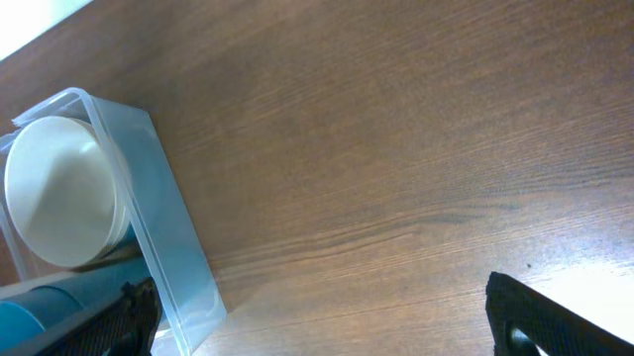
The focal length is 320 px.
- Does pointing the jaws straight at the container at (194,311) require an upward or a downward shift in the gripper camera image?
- Down, in the image.
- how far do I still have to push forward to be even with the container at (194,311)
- Around 7.4 inches forward.
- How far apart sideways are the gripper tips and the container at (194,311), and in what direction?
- About 5.3 inches left.
